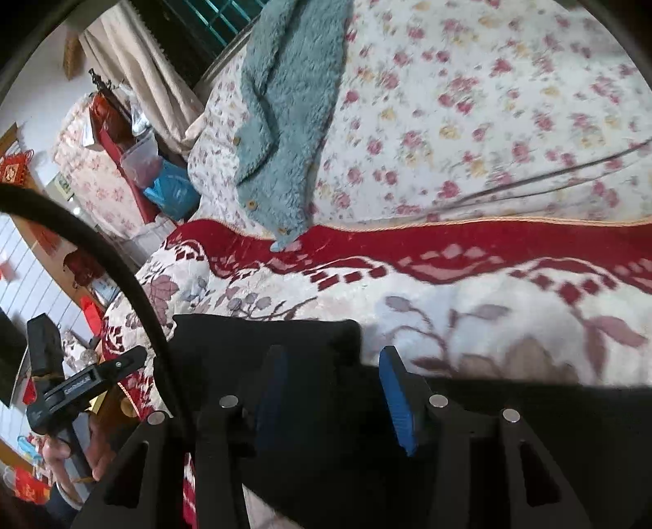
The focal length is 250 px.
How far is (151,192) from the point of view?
0.852 metres

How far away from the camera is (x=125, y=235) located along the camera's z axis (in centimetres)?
124.6

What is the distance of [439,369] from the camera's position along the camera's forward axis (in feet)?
0.513

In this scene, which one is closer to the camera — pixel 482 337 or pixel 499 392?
pixel 499 392

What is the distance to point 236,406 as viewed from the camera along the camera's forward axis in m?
0.070

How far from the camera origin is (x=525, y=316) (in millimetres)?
148

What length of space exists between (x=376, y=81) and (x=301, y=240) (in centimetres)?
31.0

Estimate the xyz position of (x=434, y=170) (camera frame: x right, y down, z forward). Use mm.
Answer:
(149, -133, 312)

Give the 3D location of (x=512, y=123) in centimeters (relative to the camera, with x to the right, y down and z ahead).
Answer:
(23.5, -19.0, 22.2)

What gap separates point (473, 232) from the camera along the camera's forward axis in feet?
0.913

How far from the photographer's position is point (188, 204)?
41.08 inches

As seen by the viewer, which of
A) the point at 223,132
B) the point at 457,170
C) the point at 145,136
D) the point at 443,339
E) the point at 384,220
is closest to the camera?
the point at 443,339

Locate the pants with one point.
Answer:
(253, 342)

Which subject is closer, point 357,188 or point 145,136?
point 357,188

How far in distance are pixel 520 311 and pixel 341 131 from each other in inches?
15.02

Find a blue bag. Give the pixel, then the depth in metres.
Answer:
(171, 183), 0.917 metres

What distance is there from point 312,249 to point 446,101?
0.326m

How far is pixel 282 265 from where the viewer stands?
1.338 feet

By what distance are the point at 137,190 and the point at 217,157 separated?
0.505 metres
